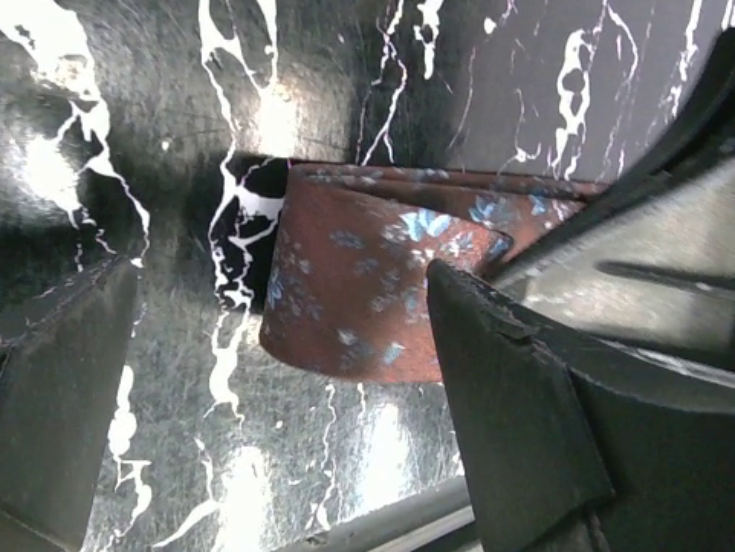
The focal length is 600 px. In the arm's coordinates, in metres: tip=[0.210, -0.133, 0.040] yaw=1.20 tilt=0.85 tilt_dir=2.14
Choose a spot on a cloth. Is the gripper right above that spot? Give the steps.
Cloth: at (361, 228)
Where the gripper would land: (221, 236)
Gap right in the picture: about 0.021 m
Gap up in the picture: about 0.009 m
Picture right, in the arm's axes = (cos(yaw), sin(yaw)) = (cos(1.20), sin(1.20)) = (0.362, 0.932)
Picture up, in the arm's axes = (-sin(yaw), cos(yaw)) = (-0.932, 0.362)
Move = gap right * picture right + gap up * picture up = 0.021 * (0.362, 0.932) + 0.009 * (-0.932, 0.362) = (-0.001, 0.023) m
New position = tip + move = (0.210, -0.133) + (-0.001, 0.023) = (0.209, -0.110) m
Distance to move = sqrt((-0.001)^2 + 0.023^2) = 0.023 m
Lined up (within 0.02 m)? 0.023 >= 0.02, so no
